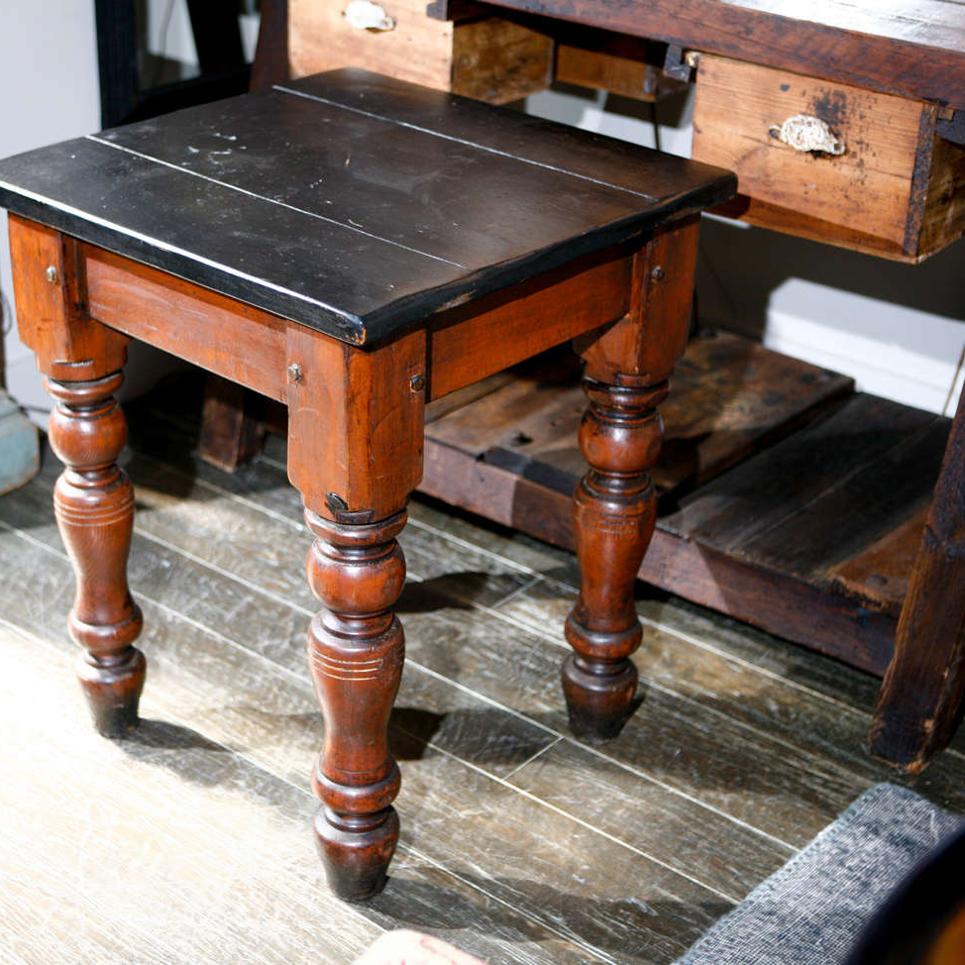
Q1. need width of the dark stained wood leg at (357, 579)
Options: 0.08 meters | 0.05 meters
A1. 0.08 meters

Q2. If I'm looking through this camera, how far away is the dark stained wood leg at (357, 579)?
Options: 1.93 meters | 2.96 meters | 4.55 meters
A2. 1.93 meters

